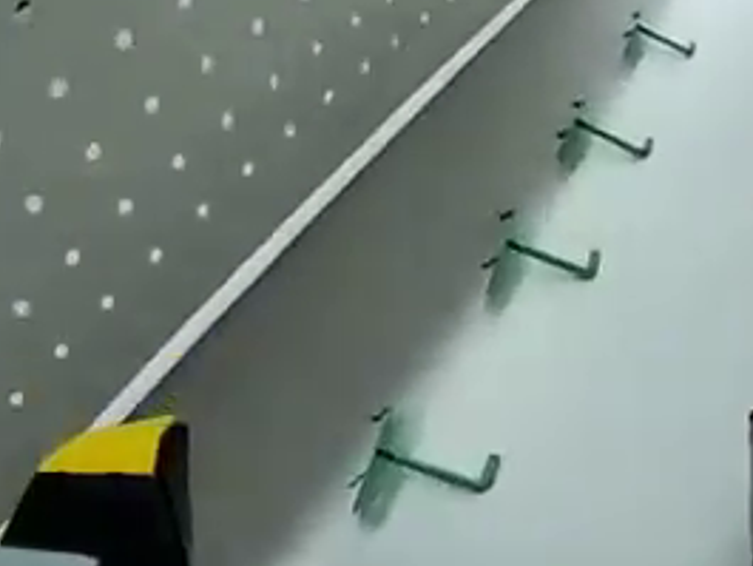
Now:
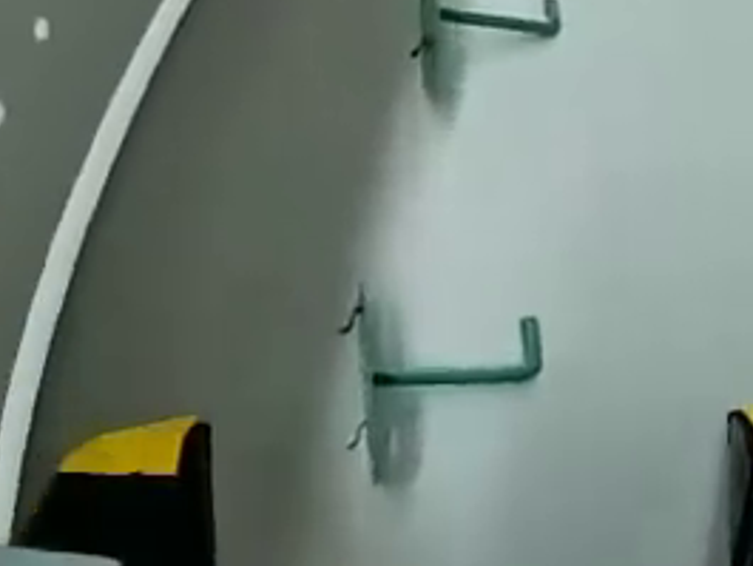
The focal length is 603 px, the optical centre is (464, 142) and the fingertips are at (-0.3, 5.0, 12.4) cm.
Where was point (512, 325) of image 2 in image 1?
[484, 456]
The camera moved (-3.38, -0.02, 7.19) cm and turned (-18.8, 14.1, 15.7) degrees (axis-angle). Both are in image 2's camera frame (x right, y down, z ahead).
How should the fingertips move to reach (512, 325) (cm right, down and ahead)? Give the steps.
In image 1: (484, 456)
Lens distortion: too large to triangulate
Depth by eye ≈ 13.9 cm
Right of the camera ≈ 1.2 cm
Down from the camera ≈ 4.4 cm
Offset = (right, down, depth) - fingertips = (1.2, 4.4, 13.9) - (-0.3, 5.0, 12.4) = (1.5, -0.6, 1.5) cm
Would closing now pinch that exact spot? maybe
